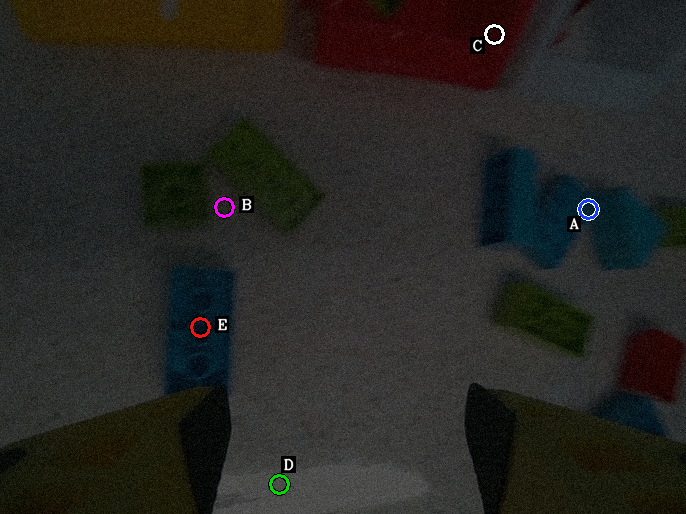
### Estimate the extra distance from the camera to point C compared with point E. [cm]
4.4 cm farther.

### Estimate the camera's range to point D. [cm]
Approximately 23.0 cm.

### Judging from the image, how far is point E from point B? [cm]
Around 6.9 cm, point to point.

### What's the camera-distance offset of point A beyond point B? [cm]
Point A is farther by 6.0 cm.

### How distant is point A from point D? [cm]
They're about 27.3 cm apart.

